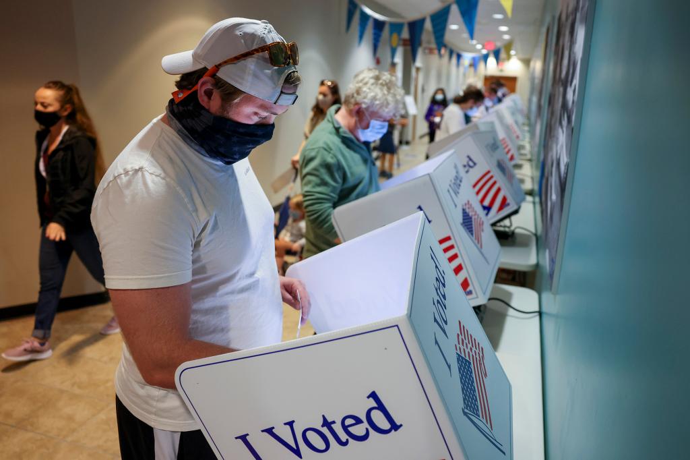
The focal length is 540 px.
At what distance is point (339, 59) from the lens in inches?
276

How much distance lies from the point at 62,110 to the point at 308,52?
11.3ft

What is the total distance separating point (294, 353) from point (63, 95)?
8.97 feet

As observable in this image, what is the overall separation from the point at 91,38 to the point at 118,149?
704mm

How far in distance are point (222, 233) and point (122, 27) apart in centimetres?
301

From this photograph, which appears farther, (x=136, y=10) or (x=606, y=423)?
(x=136, y=10)

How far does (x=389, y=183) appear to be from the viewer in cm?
202

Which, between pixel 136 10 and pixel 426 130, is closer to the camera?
pixel 136 10

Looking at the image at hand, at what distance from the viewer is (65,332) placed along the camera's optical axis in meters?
3.40

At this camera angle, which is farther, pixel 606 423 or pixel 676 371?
pixel 606 423

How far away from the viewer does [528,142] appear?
8188 mm

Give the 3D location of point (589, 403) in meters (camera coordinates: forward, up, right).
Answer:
(0.84, -0.27, 0.38)

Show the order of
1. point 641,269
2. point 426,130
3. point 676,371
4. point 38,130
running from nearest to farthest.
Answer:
1. point 676,371
2. point 641,269
3. point 38,130
4. point 426,130

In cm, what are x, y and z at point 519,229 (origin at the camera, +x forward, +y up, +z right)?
(301, 0, 97)

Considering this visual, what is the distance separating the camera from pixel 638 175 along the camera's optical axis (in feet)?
2.25

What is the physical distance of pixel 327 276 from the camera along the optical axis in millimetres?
1206

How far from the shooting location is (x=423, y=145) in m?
14.1

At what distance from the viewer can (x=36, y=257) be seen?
3.55 metres

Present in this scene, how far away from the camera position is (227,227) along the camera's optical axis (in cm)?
108

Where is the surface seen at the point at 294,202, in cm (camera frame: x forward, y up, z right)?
(323, 16, -30)

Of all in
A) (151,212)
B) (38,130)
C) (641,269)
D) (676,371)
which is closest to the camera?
(676,371)

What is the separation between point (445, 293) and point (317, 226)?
1.25 metres

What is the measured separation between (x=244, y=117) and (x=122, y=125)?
281cm
